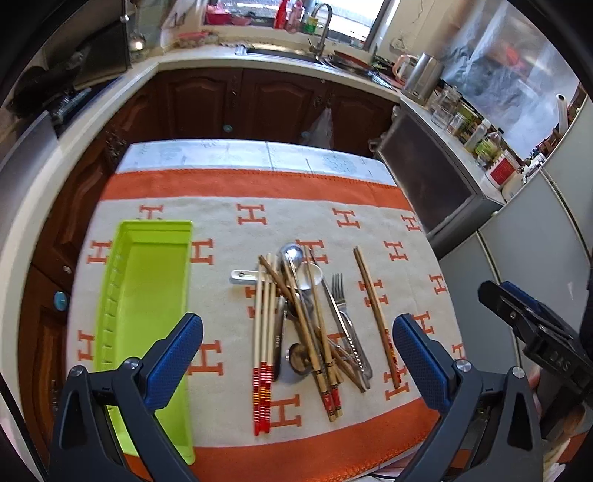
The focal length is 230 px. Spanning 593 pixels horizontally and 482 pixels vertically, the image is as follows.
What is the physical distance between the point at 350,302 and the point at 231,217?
0.230 m

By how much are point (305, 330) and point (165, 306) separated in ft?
0.607

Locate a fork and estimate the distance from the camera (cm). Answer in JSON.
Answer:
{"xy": [339, 293], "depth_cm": 33.2}

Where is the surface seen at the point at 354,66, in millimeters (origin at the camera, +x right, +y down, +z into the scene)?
(296, -921, 833)

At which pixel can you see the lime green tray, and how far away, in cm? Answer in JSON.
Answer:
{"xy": [148, 281], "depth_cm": 26.5}

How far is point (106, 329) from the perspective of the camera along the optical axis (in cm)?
19.7

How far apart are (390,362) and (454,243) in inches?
25.89

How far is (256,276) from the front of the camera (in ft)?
1.002

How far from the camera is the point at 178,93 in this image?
2.208 feet

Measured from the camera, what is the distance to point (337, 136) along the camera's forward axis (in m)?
1.018

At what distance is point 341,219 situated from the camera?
413mm

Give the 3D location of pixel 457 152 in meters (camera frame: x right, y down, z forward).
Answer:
(0.590, -0.359, 0.618)

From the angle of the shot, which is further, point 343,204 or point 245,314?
point 343,204

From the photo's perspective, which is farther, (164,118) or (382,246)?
(164,118)

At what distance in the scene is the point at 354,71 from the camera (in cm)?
84.7

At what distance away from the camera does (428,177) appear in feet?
2.513

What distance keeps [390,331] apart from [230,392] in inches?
9.88

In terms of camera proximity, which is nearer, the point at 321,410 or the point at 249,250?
the point at 321,410

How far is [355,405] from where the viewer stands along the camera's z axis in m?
0.250
